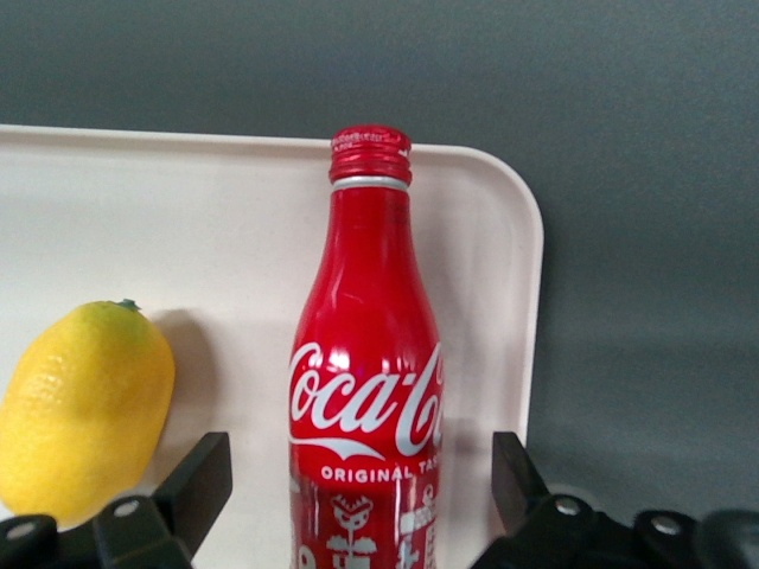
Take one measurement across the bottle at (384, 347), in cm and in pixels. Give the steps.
True size ≈ 4.8 cm
Opposite edges: (293, 347), (439, 347)
Size in the image = 439 − 293 = 146 px
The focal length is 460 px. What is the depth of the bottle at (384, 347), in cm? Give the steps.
Depth = focal length × true size ÷ size in the image = 460 × 4.8 ÷ 146 = 15.1 cm
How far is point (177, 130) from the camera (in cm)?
20.6
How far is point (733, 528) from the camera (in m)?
0.130
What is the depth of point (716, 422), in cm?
17.6
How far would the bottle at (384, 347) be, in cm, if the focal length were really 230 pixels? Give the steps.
Depth = focal length × true size ÷ size in the image = 230 × 4.8 ÷ 146 = 7.6 cm
